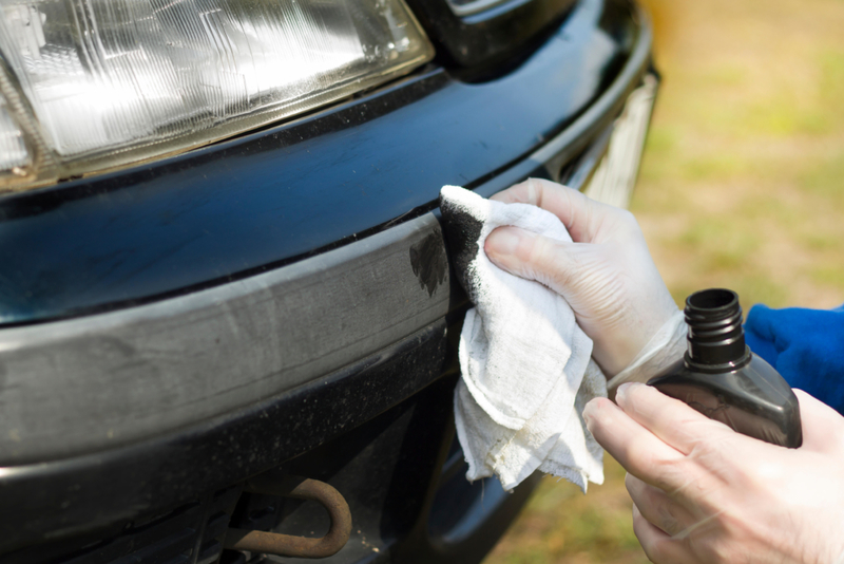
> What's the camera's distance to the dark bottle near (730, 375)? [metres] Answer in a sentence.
The dark bottle near (730, 375) lies at roughly 0.604 m from the camera.
